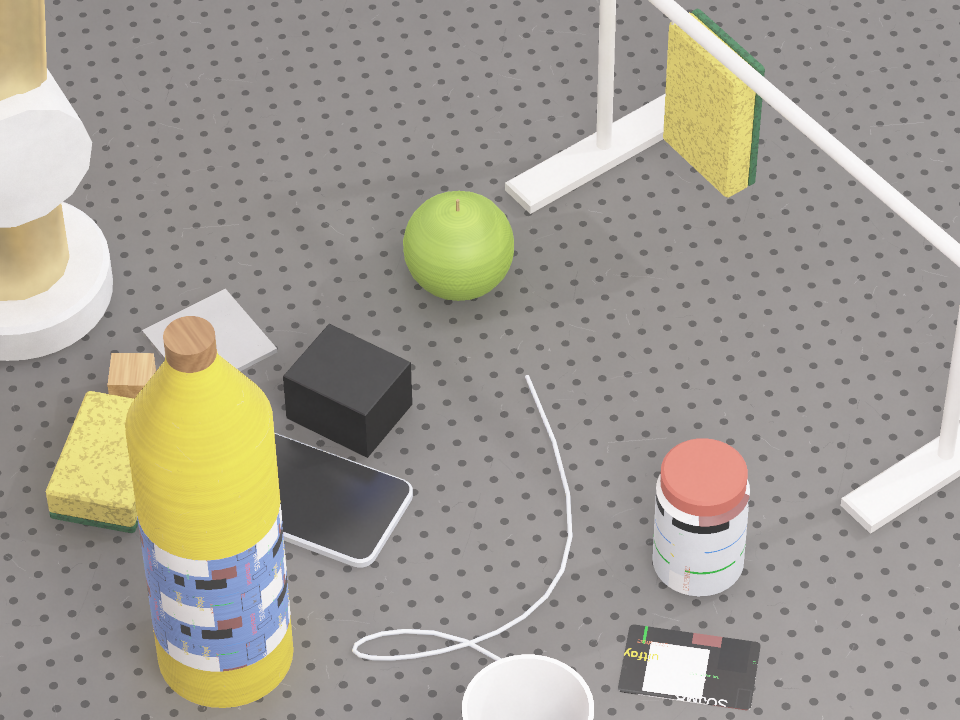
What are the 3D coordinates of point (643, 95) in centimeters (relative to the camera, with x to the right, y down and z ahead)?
(12.2, -19.8, 245.6)

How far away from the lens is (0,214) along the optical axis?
7.171 feet

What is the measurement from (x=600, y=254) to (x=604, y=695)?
0.384 metres

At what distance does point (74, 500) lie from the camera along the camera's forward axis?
7.135 ft

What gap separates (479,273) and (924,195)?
34.6cm

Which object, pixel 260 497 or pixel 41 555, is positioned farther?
pixel 41 555

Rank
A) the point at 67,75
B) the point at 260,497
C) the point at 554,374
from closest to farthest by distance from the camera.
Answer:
1. the point at 260,497
2. the point at 554,374
3. the point at 67,75

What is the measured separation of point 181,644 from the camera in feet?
6.736

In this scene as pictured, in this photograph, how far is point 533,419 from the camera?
2.251 metres

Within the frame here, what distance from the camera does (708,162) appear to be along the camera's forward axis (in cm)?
228.3

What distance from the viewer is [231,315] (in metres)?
2.310

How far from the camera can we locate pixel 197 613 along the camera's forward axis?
2.021 metres

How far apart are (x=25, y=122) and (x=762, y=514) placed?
553mm

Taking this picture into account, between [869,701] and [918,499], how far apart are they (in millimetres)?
166

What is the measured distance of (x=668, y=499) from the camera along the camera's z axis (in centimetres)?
209.0

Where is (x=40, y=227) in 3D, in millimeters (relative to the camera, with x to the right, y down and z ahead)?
(-300, -91, 2240)

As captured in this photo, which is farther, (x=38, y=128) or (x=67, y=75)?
(x=67, y=75)
